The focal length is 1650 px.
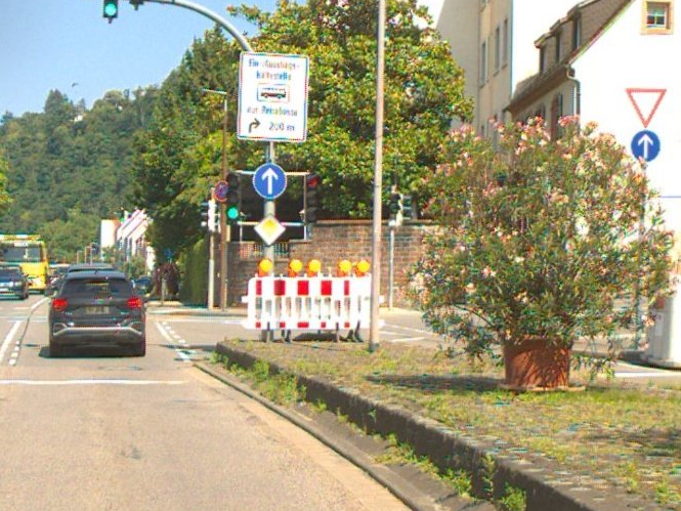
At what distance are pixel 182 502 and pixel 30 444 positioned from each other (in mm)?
4289

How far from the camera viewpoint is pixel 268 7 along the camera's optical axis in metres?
53.3

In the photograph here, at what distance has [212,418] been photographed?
18118mm

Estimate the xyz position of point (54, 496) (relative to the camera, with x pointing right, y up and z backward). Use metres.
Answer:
(-2.02, -1.62, -11.59)

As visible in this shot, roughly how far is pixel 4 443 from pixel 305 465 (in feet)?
10.1

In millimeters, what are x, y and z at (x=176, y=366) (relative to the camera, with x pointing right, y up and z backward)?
(-2718, -1737, -27251)

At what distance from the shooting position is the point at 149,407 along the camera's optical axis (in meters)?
19.0

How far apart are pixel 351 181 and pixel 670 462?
41.6m

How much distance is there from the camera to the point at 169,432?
16.2 meters

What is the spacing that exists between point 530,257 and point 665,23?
3507 centimetres

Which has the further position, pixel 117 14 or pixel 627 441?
pixel 117 14

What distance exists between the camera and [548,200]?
1661cm

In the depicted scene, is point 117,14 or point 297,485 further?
point 117,14

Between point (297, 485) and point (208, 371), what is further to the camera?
point (208, 371)

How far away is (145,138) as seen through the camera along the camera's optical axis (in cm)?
7498

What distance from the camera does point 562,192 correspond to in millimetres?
15834

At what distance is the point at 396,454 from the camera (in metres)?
13.5

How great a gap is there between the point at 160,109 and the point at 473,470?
65.1 m

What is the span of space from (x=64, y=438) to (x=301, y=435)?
90.5 inches

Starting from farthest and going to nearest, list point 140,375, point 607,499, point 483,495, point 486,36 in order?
point 486,36 → point 140,375 → point 483,495 → point 607,499

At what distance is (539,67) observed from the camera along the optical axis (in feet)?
199

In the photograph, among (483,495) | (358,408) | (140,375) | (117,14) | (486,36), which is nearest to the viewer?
(483,495)

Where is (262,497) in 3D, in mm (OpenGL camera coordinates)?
(-543, -1613, -11533)
